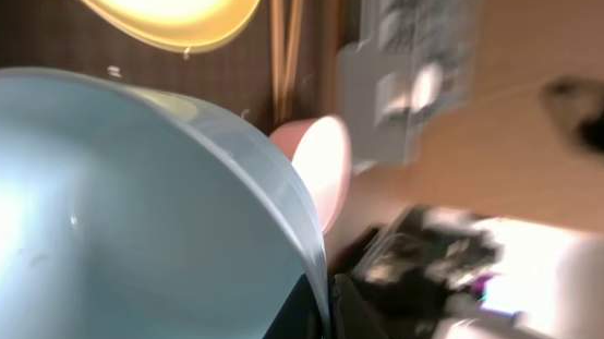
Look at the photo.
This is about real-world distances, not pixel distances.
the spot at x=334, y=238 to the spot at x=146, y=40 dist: 384 millimeters.
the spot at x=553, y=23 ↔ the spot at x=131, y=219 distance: 944 millimeters.
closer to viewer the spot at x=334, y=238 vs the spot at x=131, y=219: The spot at x=131, y=219.
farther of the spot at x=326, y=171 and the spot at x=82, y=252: The spot at x=326, y=171.
